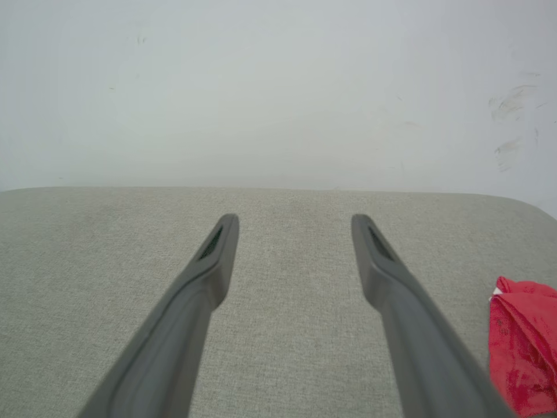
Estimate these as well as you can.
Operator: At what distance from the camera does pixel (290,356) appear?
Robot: ~24.2 centimetres
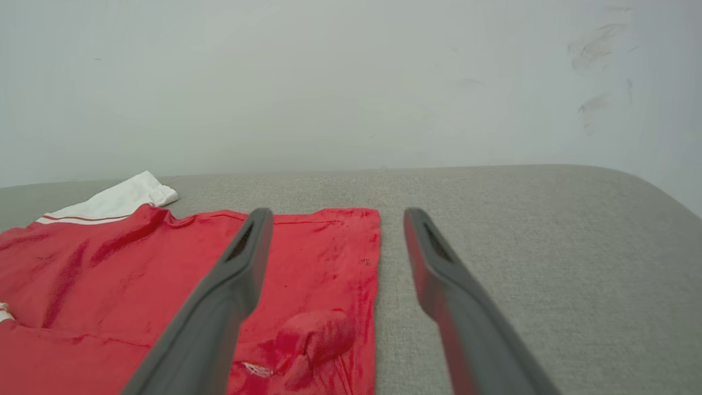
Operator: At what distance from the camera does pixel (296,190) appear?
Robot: ~41.8 centimetres
